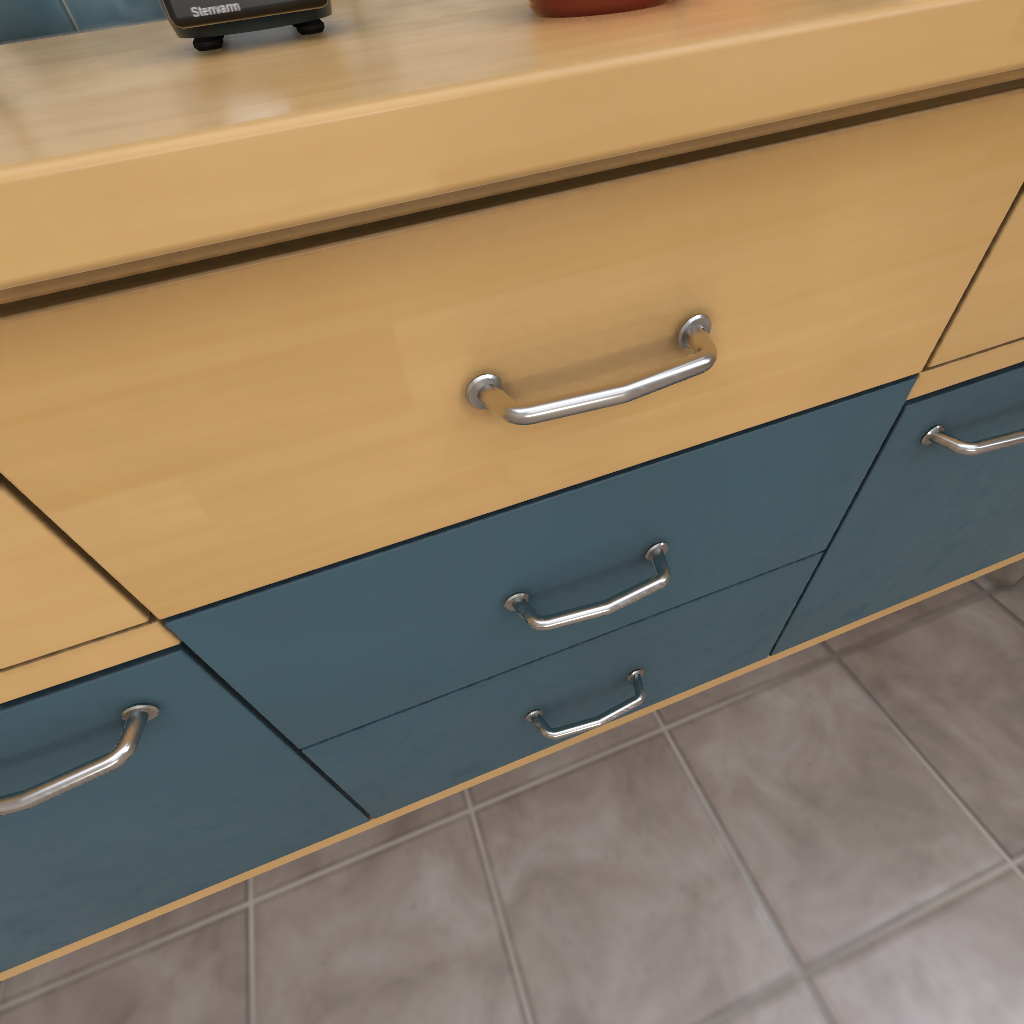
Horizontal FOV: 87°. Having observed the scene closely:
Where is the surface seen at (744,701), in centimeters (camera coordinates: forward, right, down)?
(92.5, 40.0, 32.6)

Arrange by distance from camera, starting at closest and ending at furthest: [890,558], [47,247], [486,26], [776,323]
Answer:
[47,247], [486,26], [776,323], [890,558]

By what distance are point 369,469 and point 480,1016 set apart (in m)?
0.770

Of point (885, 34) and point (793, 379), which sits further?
point (793, 379)

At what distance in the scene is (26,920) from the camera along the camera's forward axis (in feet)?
1.765

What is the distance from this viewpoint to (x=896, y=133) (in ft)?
0.902

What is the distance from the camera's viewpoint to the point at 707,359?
289 millimetres

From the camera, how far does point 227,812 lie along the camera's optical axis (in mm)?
528

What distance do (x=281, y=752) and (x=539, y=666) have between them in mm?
251

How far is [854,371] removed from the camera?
0.395 meters

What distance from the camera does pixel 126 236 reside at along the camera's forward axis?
176 mm

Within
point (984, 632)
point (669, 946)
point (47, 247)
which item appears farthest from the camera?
point (984, 632)

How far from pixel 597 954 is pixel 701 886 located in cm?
17.0

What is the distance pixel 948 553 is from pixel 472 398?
76.8 centimetres

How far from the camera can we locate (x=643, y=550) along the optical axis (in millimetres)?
463

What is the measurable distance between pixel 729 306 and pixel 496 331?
14.4cm

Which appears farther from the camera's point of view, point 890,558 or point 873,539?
point 890,558

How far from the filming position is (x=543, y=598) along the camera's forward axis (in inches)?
18.12

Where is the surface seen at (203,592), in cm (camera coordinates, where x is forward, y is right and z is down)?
(32.5, -18.6, 4.9)

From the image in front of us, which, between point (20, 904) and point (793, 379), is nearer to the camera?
point (793, 379)

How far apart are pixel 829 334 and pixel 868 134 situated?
0.119 meters

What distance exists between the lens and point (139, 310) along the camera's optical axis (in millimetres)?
214

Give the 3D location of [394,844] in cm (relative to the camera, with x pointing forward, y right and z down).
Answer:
(82.6, -18.0, 51.1)
